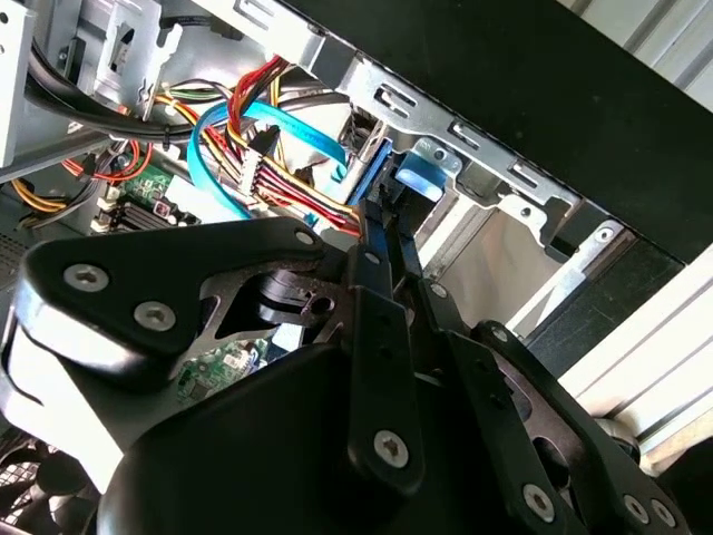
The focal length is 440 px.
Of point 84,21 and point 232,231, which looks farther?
point 84,21

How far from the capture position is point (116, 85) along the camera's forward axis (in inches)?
9.63

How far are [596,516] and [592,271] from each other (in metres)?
0.086

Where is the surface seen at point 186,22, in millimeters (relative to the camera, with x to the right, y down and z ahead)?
(-104, -149, 269)

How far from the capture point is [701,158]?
0.121m

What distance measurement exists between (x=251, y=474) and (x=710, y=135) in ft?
0.461

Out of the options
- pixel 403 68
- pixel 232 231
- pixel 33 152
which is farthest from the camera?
pixel 33 152

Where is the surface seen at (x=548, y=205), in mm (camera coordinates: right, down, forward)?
(64, -20, 146)

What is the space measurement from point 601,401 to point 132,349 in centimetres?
41.5

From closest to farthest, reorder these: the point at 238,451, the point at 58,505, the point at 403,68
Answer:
the point at 238,451
the point at 403,68
the point at 58,505

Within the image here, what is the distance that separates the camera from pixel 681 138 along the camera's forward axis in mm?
120

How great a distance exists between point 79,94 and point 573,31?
0.220 meters

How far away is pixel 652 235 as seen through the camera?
0.133m

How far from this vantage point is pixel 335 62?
0.127 metres

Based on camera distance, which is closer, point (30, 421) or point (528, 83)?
point (30, 421)

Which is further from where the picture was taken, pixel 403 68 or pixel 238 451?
pixel 403 68

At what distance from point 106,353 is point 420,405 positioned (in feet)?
0.182

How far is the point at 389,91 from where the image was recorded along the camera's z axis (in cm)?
12.8

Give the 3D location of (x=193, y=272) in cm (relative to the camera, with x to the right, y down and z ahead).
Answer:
(-3.1, 0.1, 8.4)

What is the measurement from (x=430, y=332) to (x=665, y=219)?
3.27 inches

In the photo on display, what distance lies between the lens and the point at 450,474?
7.3cm

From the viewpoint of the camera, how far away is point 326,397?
0.258ft

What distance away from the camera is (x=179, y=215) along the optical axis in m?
0.320
